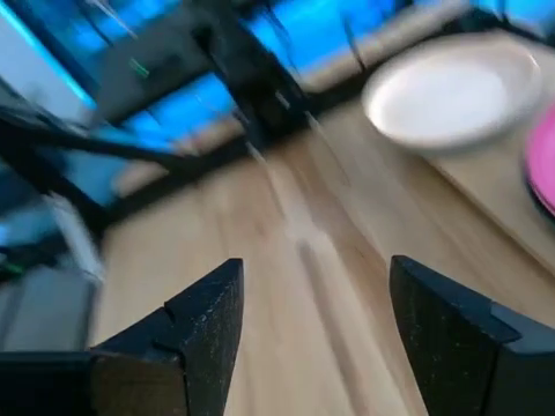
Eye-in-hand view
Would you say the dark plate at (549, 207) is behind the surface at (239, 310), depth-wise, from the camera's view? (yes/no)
Yes.
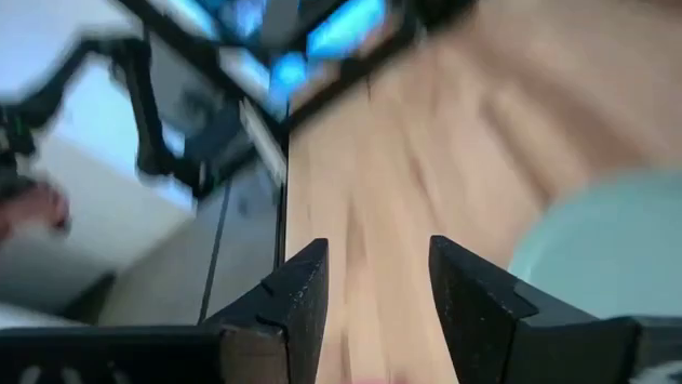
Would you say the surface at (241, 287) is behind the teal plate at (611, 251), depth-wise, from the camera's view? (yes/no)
Yes.
